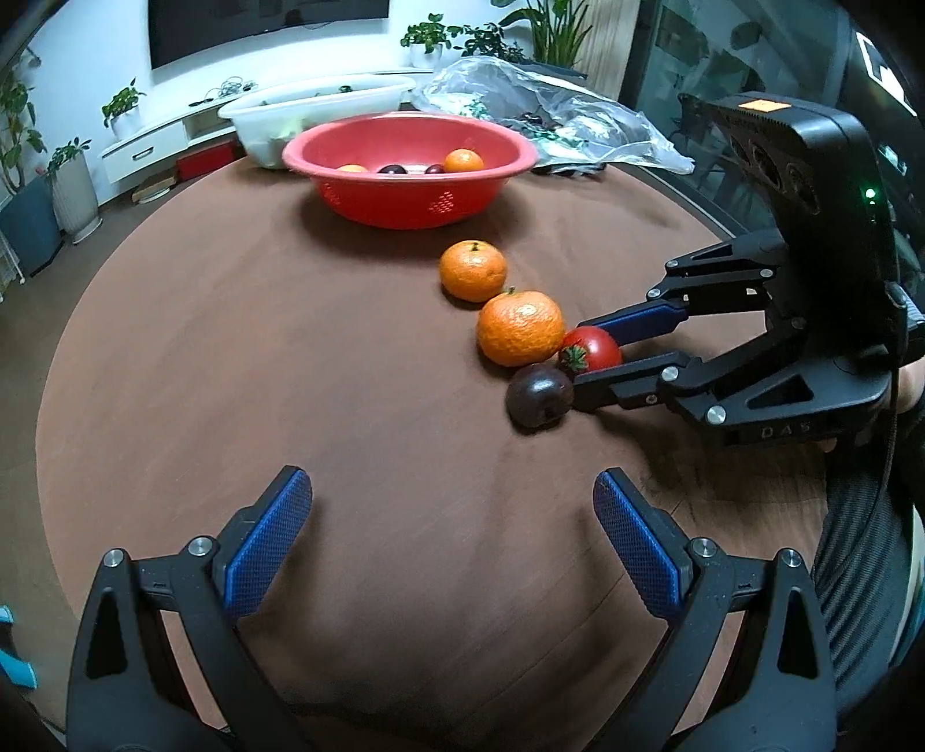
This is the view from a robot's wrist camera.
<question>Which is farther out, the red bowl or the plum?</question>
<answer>The red bowl</answer>
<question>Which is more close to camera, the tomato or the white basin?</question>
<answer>The tomato</answer>
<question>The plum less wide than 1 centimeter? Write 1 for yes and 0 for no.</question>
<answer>0</answer>
